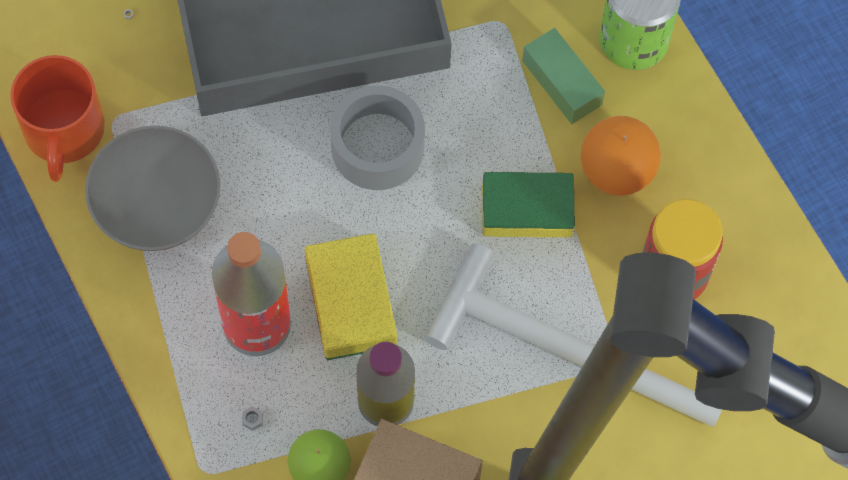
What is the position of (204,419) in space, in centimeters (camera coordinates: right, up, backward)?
(-21.6, -17.7, -217.2)

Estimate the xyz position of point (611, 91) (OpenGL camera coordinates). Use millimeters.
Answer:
(197, 156, -2309)

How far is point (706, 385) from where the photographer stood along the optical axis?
1.616 metres

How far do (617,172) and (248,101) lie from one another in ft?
1.281

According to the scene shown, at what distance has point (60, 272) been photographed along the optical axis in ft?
10.043

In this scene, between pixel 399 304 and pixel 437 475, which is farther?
pixel 399 304

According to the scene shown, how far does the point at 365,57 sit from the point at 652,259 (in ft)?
2.573

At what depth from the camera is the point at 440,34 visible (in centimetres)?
229.0

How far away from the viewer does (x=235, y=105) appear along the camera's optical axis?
2284mm

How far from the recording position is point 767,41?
3.207 metres

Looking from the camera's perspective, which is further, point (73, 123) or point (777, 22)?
point (777, 22)

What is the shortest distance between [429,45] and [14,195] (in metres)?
1.034

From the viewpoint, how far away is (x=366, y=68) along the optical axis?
2.271m

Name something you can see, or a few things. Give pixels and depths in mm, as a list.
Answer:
- bottle [251,295]: 2048 mm
- hammer [540,334]: 2183 mm

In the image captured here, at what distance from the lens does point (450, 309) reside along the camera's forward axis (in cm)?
219.0

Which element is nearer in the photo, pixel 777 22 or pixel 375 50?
pixel 375 50

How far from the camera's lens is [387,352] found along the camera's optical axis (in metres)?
2.054

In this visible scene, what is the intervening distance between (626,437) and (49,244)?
117.2 cm
